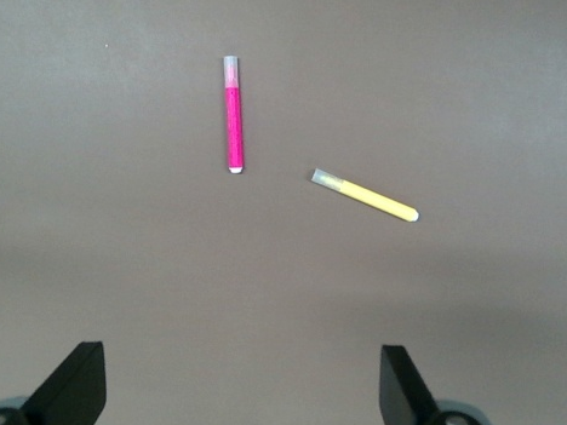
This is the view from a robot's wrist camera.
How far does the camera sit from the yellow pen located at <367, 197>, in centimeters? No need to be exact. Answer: Approximately 56 cm.
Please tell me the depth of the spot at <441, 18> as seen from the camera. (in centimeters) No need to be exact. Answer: Approximately 52 cm.
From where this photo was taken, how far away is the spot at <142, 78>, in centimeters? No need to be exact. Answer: Approximately 54 cm.
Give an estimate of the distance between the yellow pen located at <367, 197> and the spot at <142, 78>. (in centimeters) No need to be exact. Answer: Approximately 30 cm.
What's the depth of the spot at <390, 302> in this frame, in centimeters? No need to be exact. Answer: Approximately 58 cm.
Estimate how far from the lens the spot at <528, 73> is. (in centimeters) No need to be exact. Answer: Approximately 53 cm.
